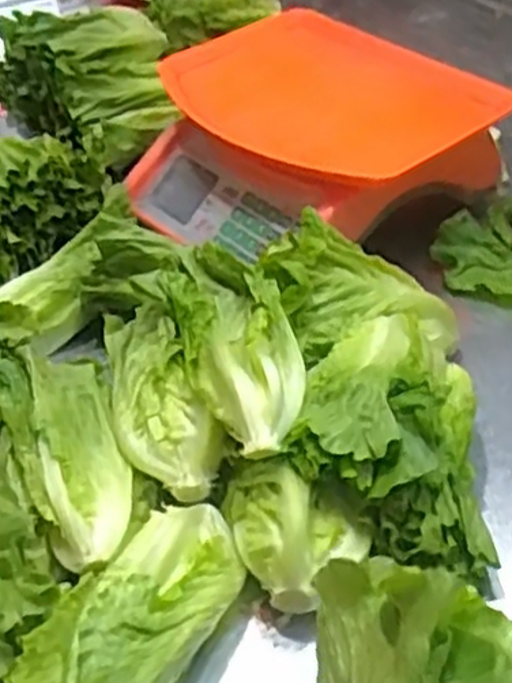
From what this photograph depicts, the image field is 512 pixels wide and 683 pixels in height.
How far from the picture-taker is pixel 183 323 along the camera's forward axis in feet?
2.061

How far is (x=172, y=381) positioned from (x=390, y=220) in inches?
12.30

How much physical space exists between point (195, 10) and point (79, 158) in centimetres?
34.8

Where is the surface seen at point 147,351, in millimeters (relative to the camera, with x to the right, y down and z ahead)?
(-78, 7, 649)

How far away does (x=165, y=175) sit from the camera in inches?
33.81

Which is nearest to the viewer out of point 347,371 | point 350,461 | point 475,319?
point 350,461

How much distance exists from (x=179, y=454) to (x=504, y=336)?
312 mm

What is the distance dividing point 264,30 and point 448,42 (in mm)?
395

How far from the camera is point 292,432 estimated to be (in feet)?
1.810

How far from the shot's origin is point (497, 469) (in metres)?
0.635

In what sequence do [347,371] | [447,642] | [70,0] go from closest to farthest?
[447,642] → [347,371] → [70,0]

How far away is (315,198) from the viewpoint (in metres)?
0.757

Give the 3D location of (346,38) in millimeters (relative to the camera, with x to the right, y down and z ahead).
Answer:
(91, -301, 885)

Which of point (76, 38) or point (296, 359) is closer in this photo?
point (296, 359)

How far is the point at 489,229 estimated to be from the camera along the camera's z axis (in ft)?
2.704

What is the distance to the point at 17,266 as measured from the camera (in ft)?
2.577

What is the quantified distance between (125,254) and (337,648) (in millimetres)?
501

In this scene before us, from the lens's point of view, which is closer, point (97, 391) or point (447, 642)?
point (447, 642)

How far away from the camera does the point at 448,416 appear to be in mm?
575

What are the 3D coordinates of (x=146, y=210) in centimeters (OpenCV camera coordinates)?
(-10.3, -12.4, 85.0)

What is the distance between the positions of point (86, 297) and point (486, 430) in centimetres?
33.5

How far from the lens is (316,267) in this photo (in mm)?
680

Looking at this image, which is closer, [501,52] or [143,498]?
[143,498]
